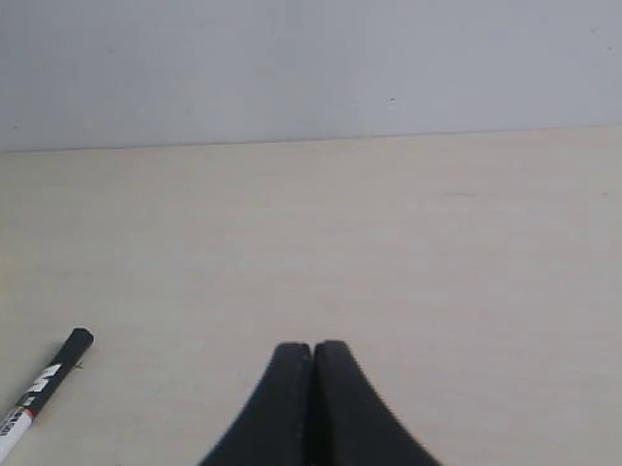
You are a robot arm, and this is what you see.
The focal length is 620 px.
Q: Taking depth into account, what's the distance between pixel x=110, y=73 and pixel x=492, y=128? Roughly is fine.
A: 43 cm
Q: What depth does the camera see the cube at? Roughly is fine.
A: I can't spot any cube.
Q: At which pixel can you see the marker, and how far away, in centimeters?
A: x=12, y=423, 35 cm
